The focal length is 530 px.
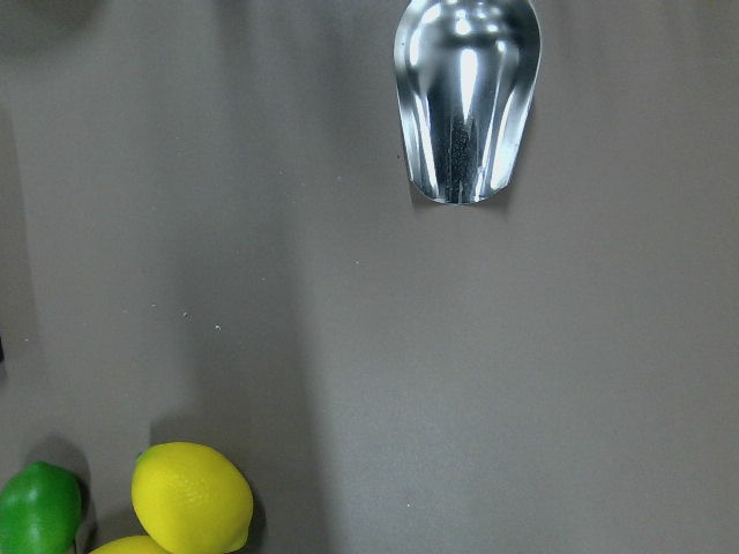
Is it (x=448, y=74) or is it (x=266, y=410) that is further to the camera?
(x=266, y=410)

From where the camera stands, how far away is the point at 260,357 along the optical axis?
0.400 meters

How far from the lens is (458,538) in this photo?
1.296 ft

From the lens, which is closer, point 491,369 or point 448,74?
point 448,74

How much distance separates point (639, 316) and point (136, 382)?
376mm

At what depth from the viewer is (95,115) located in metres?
0.403

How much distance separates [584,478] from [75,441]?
383 millimetres

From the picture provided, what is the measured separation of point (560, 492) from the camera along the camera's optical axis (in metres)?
0.392

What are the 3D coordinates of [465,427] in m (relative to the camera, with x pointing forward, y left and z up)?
(0.394, -0.070, -0.112)

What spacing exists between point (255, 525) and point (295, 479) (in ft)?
0.152

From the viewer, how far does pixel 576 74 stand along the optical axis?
38.7 cm

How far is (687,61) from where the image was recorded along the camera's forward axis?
1.256ft

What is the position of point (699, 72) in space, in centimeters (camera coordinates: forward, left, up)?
(38.2, -23.6, 14.6)

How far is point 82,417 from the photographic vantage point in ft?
1.334

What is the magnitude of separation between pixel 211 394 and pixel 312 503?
111mm

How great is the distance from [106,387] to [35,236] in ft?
0.419

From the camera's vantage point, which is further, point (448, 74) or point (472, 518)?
point (472, 518)

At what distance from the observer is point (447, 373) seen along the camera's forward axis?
1.293 ft

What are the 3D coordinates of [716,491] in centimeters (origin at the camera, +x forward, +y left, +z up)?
(38.7, -25.2, -15.7)

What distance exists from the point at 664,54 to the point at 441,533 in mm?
385

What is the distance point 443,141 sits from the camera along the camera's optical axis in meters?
0.375
